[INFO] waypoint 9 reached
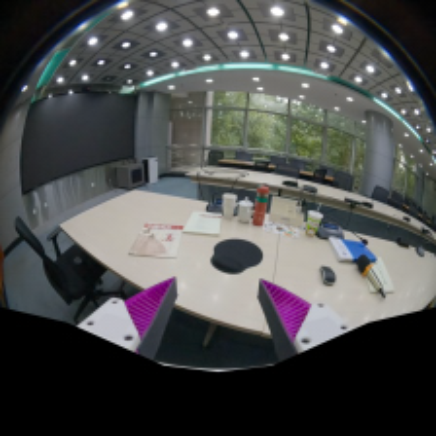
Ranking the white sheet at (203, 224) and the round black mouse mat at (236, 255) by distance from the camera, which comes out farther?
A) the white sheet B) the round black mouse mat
A
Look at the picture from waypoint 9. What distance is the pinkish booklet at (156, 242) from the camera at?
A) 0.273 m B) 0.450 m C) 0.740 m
C
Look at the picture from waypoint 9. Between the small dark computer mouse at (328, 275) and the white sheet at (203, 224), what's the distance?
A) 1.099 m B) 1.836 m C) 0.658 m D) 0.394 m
C
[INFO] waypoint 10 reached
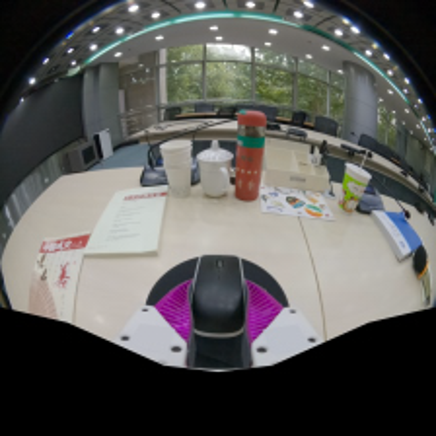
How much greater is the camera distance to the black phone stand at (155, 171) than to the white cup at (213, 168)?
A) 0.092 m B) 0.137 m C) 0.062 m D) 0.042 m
B
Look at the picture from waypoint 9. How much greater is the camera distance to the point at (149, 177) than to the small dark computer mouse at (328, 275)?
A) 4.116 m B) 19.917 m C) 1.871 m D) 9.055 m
A
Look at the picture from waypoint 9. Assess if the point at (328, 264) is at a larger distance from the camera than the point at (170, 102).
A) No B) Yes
A
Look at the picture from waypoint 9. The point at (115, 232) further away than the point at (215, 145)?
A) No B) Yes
A
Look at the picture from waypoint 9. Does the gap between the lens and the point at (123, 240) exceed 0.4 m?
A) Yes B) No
A
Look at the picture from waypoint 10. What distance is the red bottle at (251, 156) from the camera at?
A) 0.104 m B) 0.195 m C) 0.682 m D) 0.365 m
D
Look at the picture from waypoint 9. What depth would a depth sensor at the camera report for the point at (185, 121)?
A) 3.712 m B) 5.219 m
B
